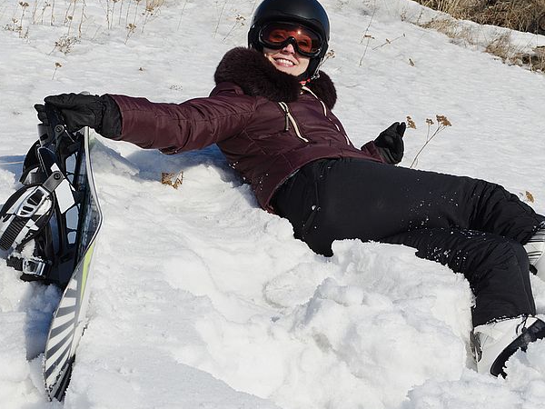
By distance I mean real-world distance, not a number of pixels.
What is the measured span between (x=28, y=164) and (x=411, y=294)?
67.8 inches

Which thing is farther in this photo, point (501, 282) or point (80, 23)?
point (80, 23)

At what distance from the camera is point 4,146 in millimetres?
3644

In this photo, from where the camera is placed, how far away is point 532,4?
29.8 ft

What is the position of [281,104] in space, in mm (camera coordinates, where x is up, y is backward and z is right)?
(499, -3429, 44)

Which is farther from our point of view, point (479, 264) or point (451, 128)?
point (451, 128)

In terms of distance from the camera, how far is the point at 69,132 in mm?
2795

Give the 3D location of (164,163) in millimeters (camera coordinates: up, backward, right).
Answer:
(227, -3770, -591)

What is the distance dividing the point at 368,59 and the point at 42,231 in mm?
5253

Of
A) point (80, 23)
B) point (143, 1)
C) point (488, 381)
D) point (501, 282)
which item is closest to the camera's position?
point (488, 381)

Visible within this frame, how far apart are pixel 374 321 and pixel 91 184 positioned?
3.76 feet

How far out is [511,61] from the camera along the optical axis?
8.01m

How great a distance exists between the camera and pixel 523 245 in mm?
2861

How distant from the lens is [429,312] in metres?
2.42

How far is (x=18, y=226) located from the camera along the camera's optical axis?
2.48 metres

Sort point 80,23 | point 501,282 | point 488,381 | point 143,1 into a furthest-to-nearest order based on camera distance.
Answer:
point 143,1, point 80,23, point 501,282, point 488,381

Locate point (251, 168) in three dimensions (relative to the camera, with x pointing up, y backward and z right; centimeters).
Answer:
(18, -341, -11)

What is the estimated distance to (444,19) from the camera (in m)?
8.66

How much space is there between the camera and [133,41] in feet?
20.6

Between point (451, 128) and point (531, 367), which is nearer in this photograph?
point (531, 367)

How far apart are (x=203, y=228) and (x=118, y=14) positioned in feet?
14.8

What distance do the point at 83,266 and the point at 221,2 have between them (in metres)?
6.51

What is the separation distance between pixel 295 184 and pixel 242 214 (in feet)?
1.08
